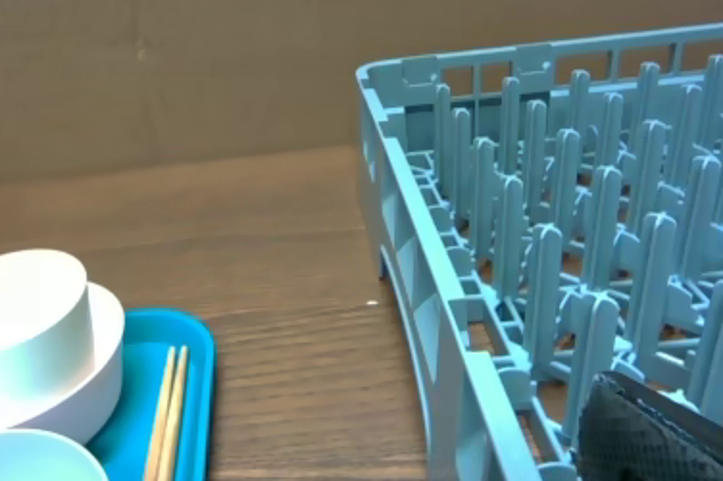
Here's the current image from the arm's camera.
How far does the TCP still need to travel forward to reach the level of the chopsticks seen at (168, 431)?
about 161 mm

Which way is the chopsticks seen at (168, 431) from the gripper, left or right?
left

Give the distance from the end effector fingertips to the stacked white bowls seen at (18, 335).
about 215 mm

Hand frame: the chopsticks seen at (168, 431)'s up/down offset from the tool axis?
down: 179 mm

